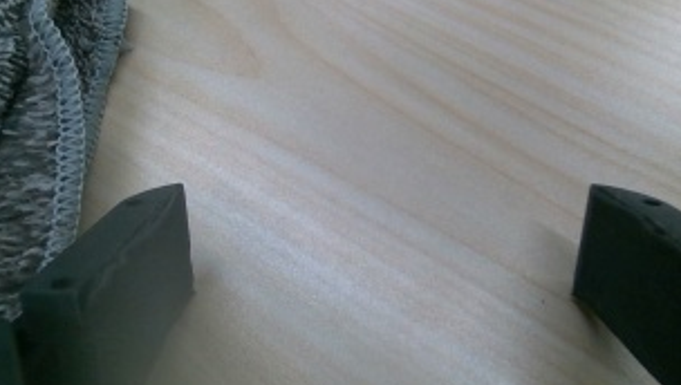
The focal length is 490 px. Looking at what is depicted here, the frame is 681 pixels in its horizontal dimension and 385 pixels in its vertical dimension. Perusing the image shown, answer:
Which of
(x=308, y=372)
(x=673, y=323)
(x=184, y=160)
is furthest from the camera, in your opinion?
(x=184, y=160)

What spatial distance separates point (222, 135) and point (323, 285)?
0.045m

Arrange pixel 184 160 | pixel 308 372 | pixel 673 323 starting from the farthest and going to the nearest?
pixel 184 160 → pixel 308 372 → pixel 673 323

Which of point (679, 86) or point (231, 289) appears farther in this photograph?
point (679, 86)

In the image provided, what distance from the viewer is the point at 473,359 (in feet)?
0.313

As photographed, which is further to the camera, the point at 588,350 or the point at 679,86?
the point at 679,86

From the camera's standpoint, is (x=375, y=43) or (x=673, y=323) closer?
(x=673, y=323)

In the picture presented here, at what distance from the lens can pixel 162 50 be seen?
132mm

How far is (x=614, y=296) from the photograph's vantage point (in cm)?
8.2

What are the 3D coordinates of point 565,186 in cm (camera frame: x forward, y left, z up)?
(11.2, -5.2, 0.1)

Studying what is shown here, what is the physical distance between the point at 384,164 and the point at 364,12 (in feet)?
0.167

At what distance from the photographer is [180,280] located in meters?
0.086

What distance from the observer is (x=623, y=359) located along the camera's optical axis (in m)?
0.095

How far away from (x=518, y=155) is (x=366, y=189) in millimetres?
38

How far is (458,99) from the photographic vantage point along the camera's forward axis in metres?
0.124

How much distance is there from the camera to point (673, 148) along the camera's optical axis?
11.7 cm

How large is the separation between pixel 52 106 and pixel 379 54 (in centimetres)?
8.0

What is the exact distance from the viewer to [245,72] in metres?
0.129

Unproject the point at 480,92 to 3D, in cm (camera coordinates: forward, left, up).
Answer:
(12.5, -3.6, 2.6)

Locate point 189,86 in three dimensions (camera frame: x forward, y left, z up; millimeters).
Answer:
(127, 40, 28)

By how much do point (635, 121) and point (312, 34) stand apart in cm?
8.7

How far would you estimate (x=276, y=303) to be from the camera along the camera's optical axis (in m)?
0.101

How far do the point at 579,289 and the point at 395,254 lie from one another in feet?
0.124
